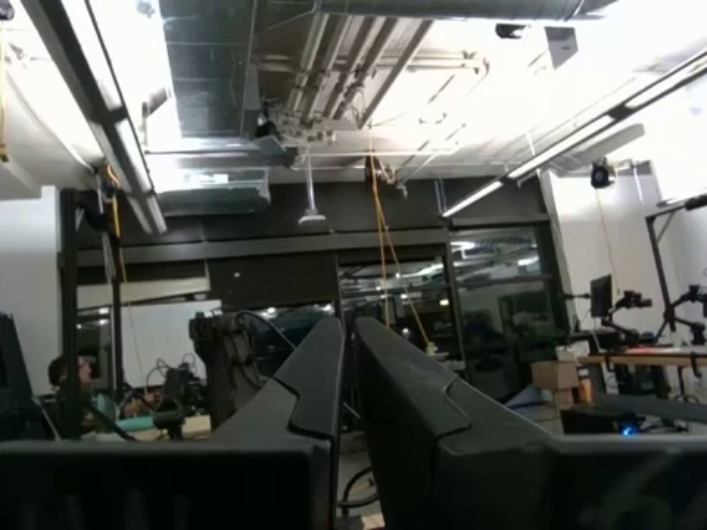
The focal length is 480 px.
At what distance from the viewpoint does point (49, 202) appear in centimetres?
368.3

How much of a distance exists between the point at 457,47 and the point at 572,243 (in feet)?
9.62

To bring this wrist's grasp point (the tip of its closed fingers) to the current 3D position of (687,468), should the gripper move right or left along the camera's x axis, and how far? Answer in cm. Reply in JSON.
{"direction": "right", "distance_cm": 2.4}

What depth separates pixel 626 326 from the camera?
393.1 centimetres

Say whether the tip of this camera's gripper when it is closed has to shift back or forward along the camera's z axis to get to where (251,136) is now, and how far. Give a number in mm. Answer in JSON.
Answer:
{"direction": "forward", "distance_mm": 3398}

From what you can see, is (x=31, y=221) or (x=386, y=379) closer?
(x=386, y=379)

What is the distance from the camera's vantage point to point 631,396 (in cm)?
355.7

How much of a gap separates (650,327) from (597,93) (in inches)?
74.92

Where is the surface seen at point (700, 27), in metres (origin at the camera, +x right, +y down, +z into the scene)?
(2.127, -1.466, 3.107)

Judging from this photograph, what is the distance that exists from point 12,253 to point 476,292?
4.46m

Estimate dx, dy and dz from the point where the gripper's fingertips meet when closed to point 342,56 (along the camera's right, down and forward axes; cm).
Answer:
(-7.7, -136.6, 296.6)

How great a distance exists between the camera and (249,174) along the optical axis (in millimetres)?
4250

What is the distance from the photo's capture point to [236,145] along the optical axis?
360.2cm

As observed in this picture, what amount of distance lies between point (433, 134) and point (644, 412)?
2.71 m

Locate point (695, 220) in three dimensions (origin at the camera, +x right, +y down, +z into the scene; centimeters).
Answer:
(282.3, -37.3, 418.5)

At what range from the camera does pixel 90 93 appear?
221.1cm

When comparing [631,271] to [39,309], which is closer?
[39,309]

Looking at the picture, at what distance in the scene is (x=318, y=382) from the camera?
7.3 cm

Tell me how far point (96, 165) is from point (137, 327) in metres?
1.66

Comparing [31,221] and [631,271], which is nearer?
[31,221]

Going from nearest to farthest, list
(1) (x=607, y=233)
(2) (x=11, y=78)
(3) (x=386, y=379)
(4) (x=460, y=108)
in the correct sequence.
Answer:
(3) (x=386, y=379), (2) (x=11, y=78), (4) (x=460, y=108), (1) (x=607, y=233)

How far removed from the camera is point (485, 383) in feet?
17.17

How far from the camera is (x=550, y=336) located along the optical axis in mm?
5461

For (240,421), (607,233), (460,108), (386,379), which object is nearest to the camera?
(240,421)

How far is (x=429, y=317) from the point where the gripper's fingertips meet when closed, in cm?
523.1

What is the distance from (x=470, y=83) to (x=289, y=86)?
1358mm

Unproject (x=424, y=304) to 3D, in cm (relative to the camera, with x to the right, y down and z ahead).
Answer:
(75.8, 42.0, 527.2)
